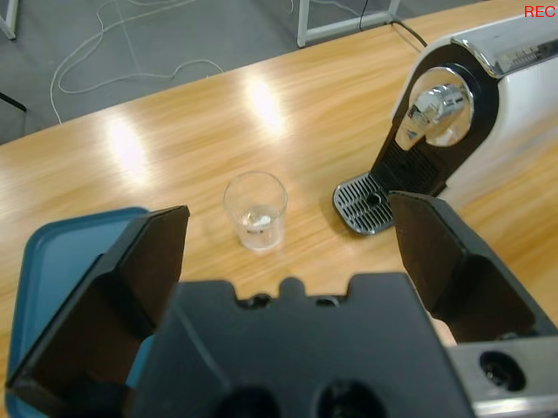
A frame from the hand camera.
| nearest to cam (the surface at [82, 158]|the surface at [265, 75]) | the surface at [82, 158] |
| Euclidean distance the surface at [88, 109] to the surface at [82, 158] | 1.385 metres |
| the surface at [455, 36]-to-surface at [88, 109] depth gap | 1.225 metres |
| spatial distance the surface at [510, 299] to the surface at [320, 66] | 0.551 metres |
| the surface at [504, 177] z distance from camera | 0.350 metres |
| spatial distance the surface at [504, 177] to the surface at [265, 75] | 0.426 metres |
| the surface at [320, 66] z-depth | 0.505 metres |
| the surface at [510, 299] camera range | 0.063 metres |
